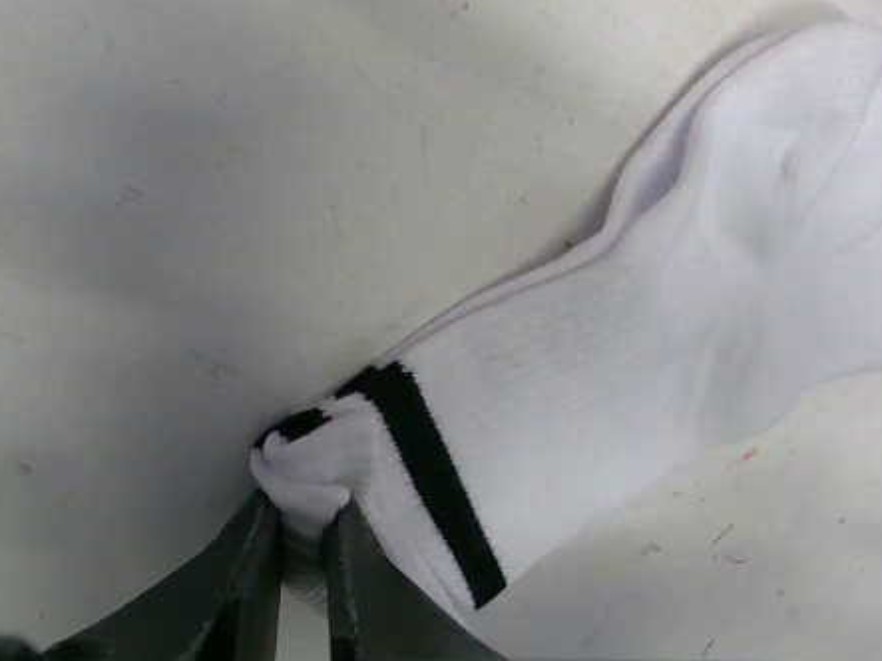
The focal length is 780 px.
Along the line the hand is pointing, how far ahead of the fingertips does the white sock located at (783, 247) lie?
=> The white sock located at (783, 247): 6.2 cm.
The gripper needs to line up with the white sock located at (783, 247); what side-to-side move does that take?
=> 10.7 cm to the right to line up with the white sock located at (783, 247).
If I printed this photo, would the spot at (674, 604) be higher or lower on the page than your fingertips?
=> The spot at (674, 604) is lower in the photo.
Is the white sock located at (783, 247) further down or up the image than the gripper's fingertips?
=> In the image, the white sock located at (783, 247) appears further up.
